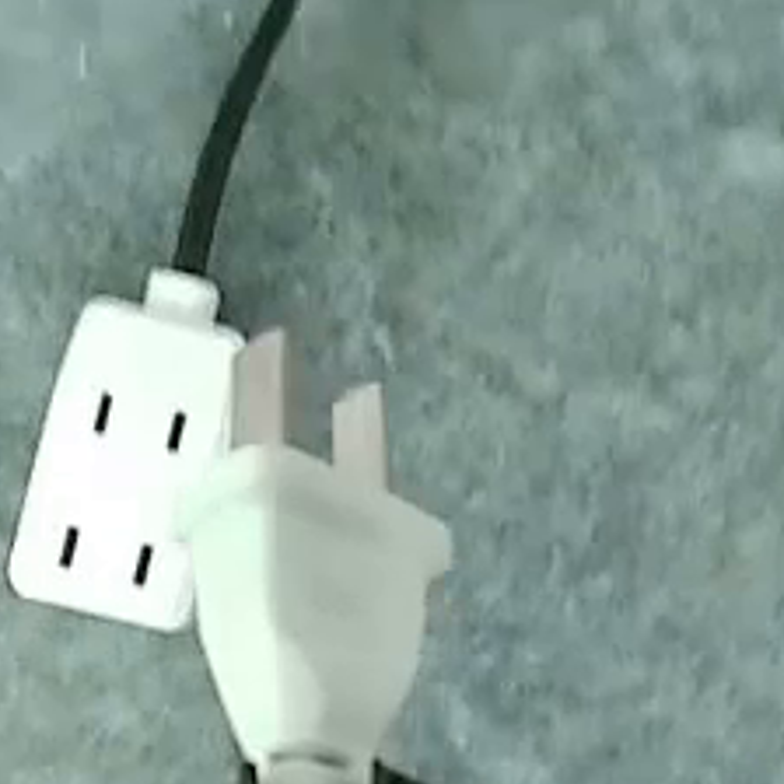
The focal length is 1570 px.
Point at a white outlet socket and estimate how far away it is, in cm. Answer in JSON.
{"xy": [124, 453], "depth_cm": 25.2}
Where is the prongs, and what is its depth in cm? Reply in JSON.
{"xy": [362, 439], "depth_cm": 16.4}
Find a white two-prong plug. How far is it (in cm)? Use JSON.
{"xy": [313, 596], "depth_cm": 14.0}
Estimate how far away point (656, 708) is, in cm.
27.2
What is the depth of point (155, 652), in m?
0.269
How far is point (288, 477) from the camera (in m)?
0.150
